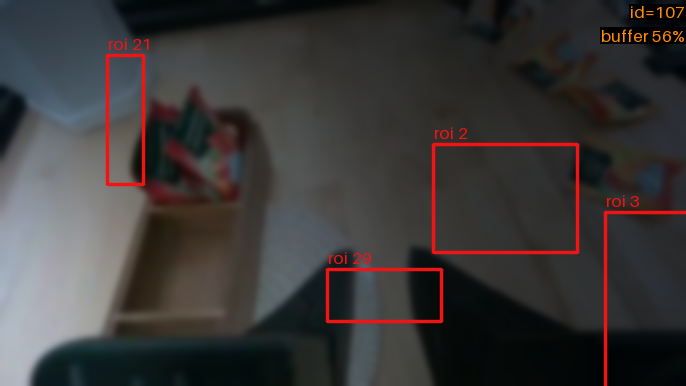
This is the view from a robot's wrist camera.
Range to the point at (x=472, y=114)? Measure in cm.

35.3

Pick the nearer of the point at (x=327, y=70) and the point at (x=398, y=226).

point at (x=398, y=226)

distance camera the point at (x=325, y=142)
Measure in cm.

34.5

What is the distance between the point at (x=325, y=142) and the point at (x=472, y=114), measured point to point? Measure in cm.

15.2

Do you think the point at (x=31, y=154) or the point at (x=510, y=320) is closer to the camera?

point at (x=510, y=320)

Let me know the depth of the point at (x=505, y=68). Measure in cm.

38.4

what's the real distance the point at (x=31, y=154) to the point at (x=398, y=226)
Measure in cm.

38.4

